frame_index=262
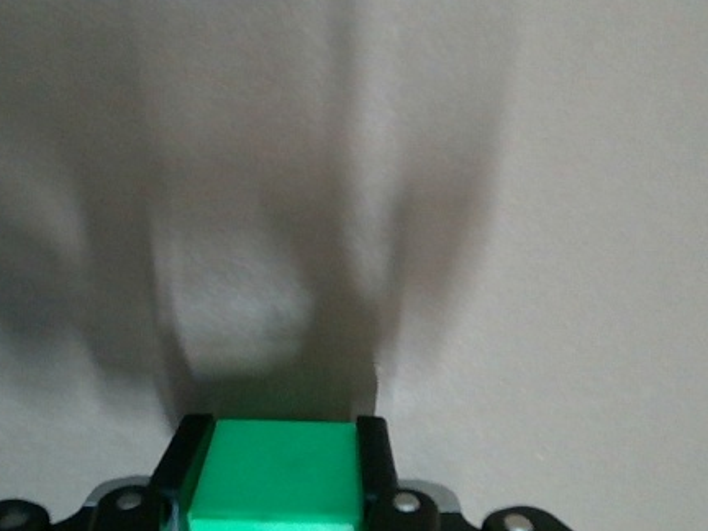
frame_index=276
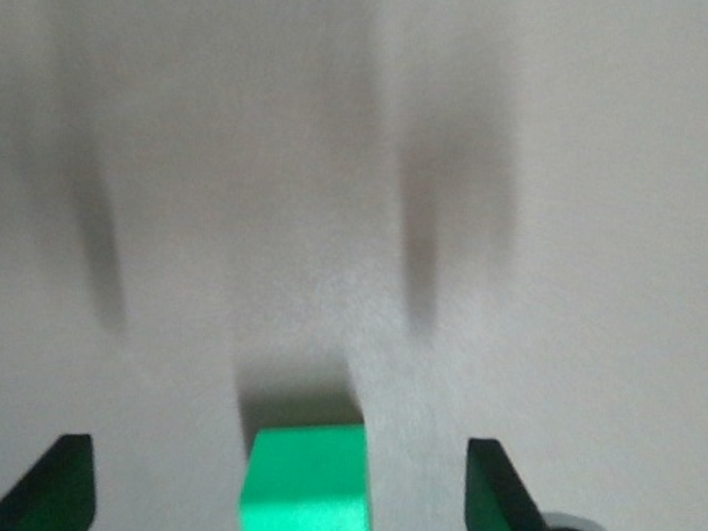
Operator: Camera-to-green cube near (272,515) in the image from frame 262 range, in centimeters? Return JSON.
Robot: {"result_cm": 12.0}
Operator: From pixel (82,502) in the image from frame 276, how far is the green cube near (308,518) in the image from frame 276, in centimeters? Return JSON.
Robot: {"result_cm": 5.7}
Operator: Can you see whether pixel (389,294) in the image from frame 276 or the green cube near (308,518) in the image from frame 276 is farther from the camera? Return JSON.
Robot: {"result": "pixel (389,294) in the image from frame 276"}
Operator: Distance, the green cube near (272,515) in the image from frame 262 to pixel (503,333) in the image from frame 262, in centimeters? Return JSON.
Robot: {"result_cm": 7.4}
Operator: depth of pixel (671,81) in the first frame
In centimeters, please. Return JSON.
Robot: {"result_cm": 14.2}
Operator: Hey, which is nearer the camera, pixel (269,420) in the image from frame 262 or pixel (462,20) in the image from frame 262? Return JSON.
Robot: {"result": "pixel (462,20) in the image from frame 262"}
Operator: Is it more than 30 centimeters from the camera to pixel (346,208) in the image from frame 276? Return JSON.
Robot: {"result": false}
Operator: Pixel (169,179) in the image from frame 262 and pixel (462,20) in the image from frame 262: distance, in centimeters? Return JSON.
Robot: {"result_cm": 7.1}
